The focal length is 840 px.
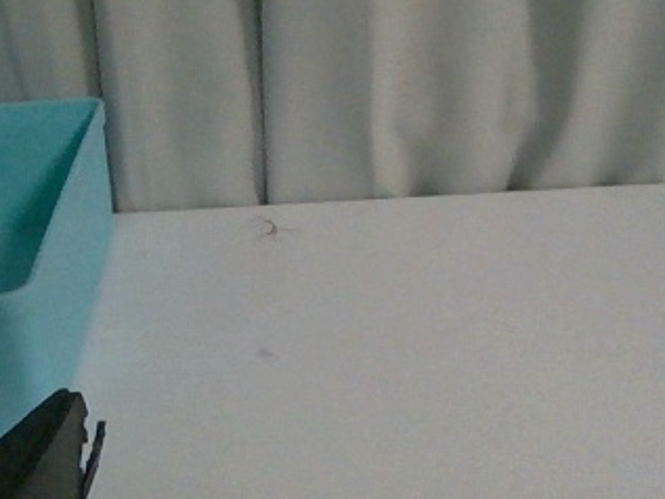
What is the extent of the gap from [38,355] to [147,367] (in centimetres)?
9.3

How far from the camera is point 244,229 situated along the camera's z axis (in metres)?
0.635

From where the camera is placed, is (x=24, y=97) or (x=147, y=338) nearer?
(x=147, y=338)

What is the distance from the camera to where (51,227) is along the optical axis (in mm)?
443

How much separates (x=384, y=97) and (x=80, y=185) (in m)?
0.230

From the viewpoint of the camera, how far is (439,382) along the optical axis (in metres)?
0.495

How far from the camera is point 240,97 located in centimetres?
61.5

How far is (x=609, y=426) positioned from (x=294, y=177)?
0.305m

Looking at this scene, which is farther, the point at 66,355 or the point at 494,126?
the point at 494,126

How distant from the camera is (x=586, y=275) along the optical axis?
0.581m

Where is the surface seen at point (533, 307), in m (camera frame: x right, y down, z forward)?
(0.132, 0.037, 0.553)

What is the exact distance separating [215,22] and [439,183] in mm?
222

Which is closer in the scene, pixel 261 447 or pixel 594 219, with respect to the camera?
pixel 261 447

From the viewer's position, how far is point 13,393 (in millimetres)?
433

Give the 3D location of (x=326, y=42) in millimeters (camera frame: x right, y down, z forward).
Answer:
(-4, -145, 580)

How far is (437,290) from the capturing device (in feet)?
1.867

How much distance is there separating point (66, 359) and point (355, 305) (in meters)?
0.187

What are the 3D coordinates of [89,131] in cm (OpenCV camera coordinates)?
(-16.1, -7.9, 54.7)

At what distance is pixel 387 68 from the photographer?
596mm

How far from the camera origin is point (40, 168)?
0.607 metres

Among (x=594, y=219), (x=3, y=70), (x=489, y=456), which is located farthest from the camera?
(x=594, y=219)

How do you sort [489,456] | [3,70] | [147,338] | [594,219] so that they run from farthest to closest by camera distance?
[594,219]
[3,70]
[147,338]
[489,456]

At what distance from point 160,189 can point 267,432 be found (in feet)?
0.839
